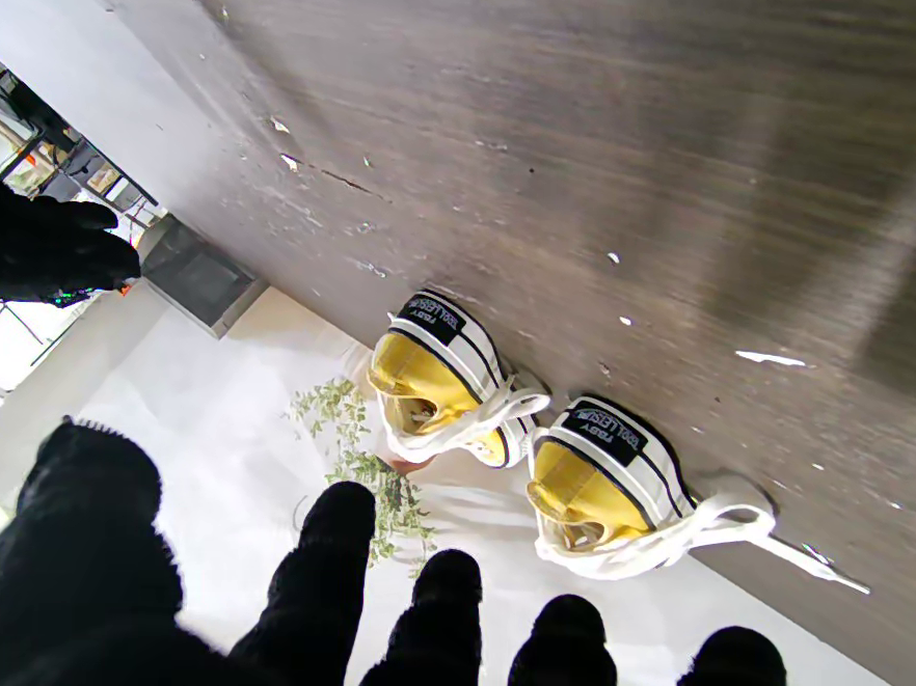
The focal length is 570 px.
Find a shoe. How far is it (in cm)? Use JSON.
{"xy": [458, 404], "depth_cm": 36.1}
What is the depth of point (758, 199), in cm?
11.6
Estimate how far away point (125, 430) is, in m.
0.827
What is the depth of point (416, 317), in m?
0.347
